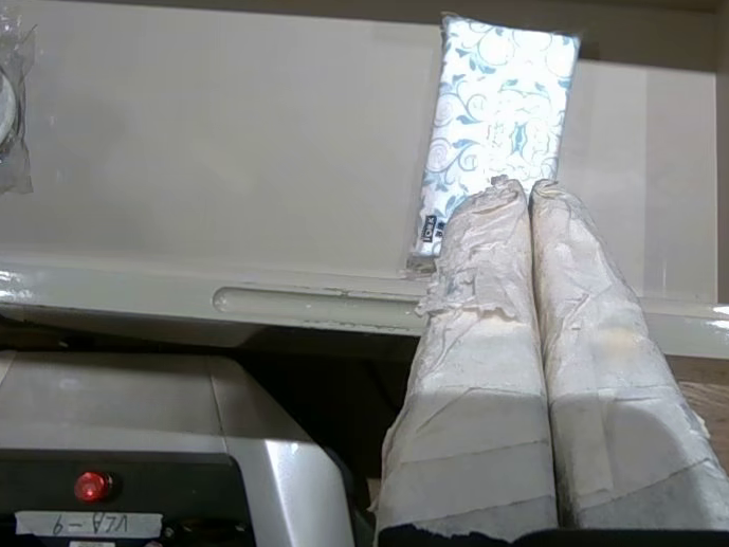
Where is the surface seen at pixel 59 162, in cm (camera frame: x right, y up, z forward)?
(-24.2, 9.0, 57.8)

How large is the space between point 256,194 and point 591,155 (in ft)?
0.883

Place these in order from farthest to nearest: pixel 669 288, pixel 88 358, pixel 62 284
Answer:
pixel 88 358 → pixel 669 288 → pixel 62 284

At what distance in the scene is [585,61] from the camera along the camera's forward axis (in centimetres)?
53.4

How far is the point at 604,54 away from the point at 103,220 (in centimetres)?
42.6

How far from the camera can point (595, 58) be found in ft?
1.749

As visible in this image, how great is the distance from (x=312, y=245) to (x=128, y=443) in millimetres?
283

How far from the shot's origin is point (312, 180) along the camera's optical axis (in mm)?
547

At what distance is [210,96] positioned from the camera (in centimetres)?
57.2

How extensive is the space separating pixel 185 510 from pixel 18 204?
30.3 centimetres

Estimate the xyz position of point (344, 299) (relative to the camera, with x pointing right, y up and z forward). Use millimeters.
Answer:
(-8, -12, 307)

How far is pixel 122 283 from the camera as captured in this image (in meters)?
0.318

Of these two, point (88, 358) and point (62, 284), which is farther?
point (88, 358)

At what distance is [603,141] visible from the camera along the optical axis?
0.520 meters

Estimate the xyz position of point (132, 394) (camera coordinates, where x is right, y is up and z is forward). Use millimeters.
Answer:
(-214, -112, 675)

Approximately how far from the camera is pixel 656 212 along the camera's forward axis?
1.652 feet

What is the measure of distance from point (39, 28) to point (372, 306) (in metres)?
0.463

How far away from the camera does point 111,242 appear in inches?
22.01

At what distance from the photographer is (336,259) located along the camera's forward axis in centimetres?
53.2

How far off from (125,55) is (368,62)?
203 mm

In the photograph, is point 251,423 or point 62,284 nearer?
point 62,284

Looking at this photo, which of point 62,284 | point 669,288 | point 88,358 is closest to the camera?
point 62,284

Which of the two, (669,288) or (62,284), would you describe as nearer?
(62,284)
